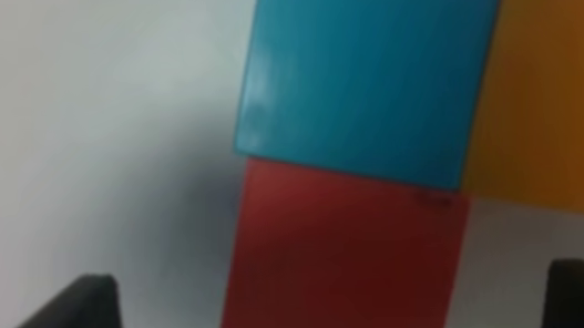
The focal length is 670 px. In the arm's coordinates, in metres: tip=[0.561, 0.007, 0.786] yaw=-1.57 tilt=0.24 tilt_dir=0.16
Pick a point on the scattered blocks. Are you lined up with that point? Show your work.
Scattered blocks: at (374, 185)
Going straight down, the gripper lands at: (325, 298)
Gap right in the image ≈ 0.009 m
Gap up in the image ≈ 0.021 m
Image right, in the arm's axes = (cos(yaw), sin(yaw)) = (cos(-1.57), sin(-1.57)) = (0.001, -1.000)
Image up, in the arm's axes = (-sin(yaw), cos(yaw)) = (1.000, 0.001)
Move = gap right · image right + gap up · image up = 0.009 · (0.001, -1.000) + 0.021 · (1.000, 0.001) = (0.021, -0.009) m
Goal = tip + move = (0.561, 0.007) + (0.021, -0.009) = (0.582, -0.002) m
Length of the move = √(0.021² + (-0.009)²) = 0.023 m
Lined up (within 0.02 m)? 0.023 ≥ 0.02, so no
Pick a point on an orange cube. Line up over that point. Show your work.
Orange cube: at (579, 95)
Going straight down, the gripper lands at: (325, 298)
Gap right in the image ≈ 0.045 m
Gap up in the image ≈ 0.037 m
Image right, in the arm's axes = (cos(yaw), sin(yaw)) = (cos(-1.57), sin(-1.57)) = (0.001, -1.000)
Image up, in the arm's axes = (-sin(yaw), cos(yaw)) = (1.000, 0.001)
Move = gap right · image right + gap up · image up = 0.045 · (0.001, -1.000) + 0.037 · (1.000, 0.001) = (0.037, -0.045) m
Goal = tip + move = (0.561, 0.007) + (0.037, -0.045) = (0.598, -0.038) m
Length of the move = √(0.037² + (-0.045)²) = 0.058 m
Lined up before moving (within 0.02 m)? 0.058 ≥ 0.02, so no
